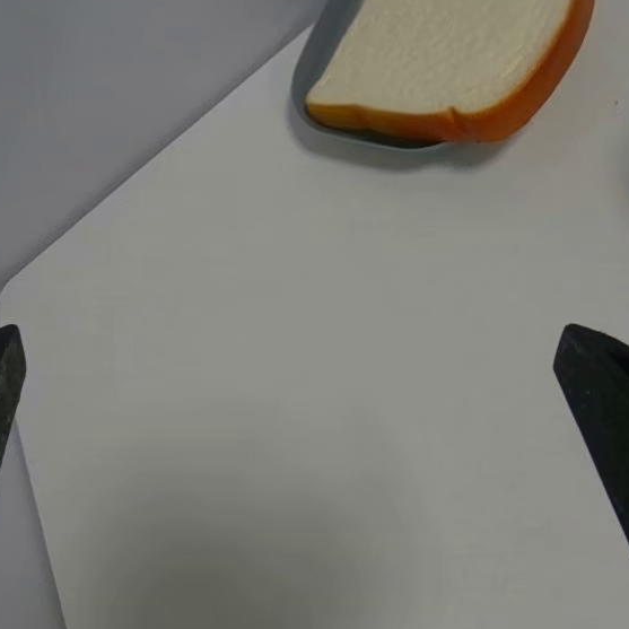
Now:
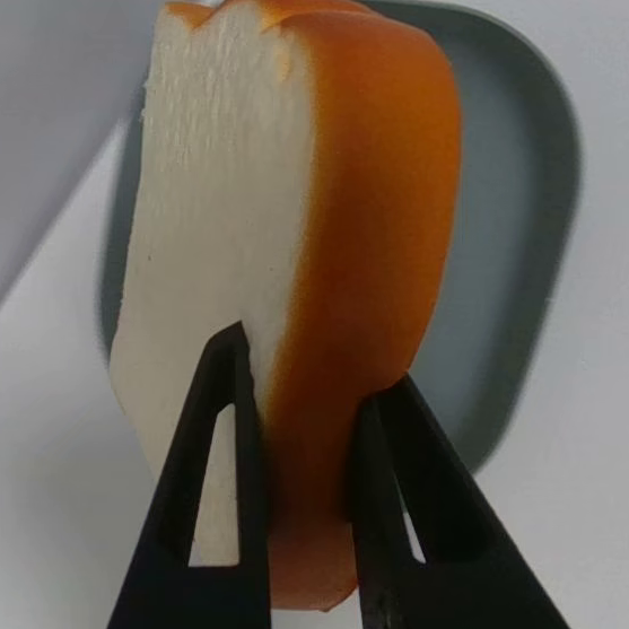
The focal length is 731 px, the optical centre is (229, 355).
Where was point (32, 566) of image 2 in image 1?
[202, 243]
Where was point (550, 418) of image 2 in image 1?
[545, 140]
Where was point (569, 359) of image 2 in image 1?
[562, 111]
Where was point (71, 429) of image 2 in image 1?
[262, 160]
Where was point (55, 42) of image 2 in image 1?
out of view
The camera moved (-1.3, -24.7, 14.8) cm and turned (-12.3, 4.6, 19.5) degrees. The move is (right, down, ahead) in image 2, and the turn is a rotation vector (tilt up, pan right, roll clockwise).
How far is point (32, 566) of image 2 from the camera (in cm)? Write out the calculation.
Same point in image 1: (202, 243)
Lens distortion: small
Without the rotation = (202, 243) rotated by (12.3, -4.6, -19.5) degrees = (75, 103)
Parallax in y = 103 - 566 = -463 px
Pixels from centre = 103 - 355 = -252 px
Depth = (focal length × move down - pixels from centre × move ahead) / parallax = (731 × (-24.7) - (-252) × 14.8) / (-463) = (-18055.7 - (-3729.6)) / (-463) = -14326.1 / (-463) = 30.9 cm
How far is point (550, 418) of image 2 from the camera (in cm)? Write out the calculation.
Same point in image 1: (545, 140)
Lens distortion: small
Without the rotation = (545, 140) rotated by (12.3, -4.6, -19.5) degrees = (385, -128)
Parallax in y = -128 - 418 = -546 px
Pixels from centre = -128 - 355 = -483 px
Depth = (focal length × move down - pixels from centre × move ahead) / parallax = (731 × (-24.7) - (-483) × 14.8) / (-546) = (-18055.7 - (-7148.4)) / (-546) = -10907.3 / (-546) = 20.0 cm
